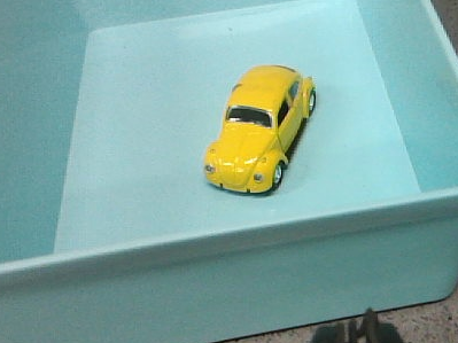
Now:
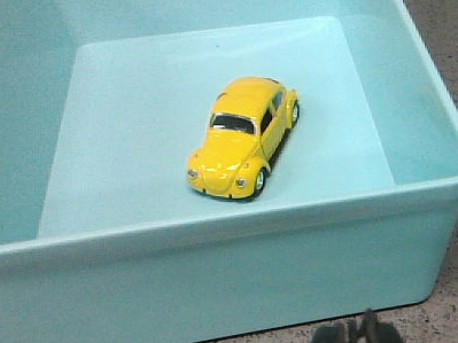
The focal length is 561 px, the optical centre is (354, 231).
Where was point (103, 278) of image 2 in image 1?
[124, 286]
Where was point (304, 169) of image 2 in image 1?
[322, 159]
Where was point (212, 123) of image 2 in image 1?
[229, 115]
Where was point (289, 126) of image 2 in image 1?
[306, 116]
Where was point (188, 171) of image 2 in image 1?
[205, 166]
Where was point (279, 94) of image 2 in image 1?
[295, 84]
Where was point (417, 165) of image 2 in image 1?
[439, 159]
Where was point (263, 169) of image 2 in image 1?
[281, 162]
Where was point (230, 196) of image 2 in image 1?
[247, 191]
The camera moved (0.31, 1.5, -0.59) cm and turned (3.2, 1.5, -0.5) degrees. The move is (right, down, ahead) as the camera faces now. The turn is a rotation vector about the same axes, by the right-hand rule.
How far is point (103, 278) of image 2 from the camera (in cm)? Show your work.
In image 1: (124, 286)
Lens distortion: small
Without the rotation = (124, 286) rotated by (-3.2, -1.5, 0.5) degrees = (104, 317)
Disparity in y = 317 - 278 = 39 px
Pixels from centre = 317 - 231 = 86 px
Depth = (focal length * move down - pixels from centre * move ahead) / disparity = (561 * 1.5 - 86 * (-0.59)) / 39 = (841.5 - (-50.74)) / 39 = 892.24 / 39 = 22.9 cm
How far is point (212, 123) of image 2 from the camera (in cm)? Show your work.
In image 1: (229, 115)
Lens distortion: small
Without the rotation = (229, 115) rotated by (-3.2, -1.5, 0.5) degrees = (216, 146)
Disparity in y = 146 - 123 = 23 px
Pixels from centre = 146 - 231 = -85 px
Depth = (focal length * move down - pixels from centre * move ahead) / disparity = (561 * 1.5 - (-85) * (-0.59)) / 23 = (841.5 - 50.15) / 23 = 791.35 / 23 = 34.4 cm
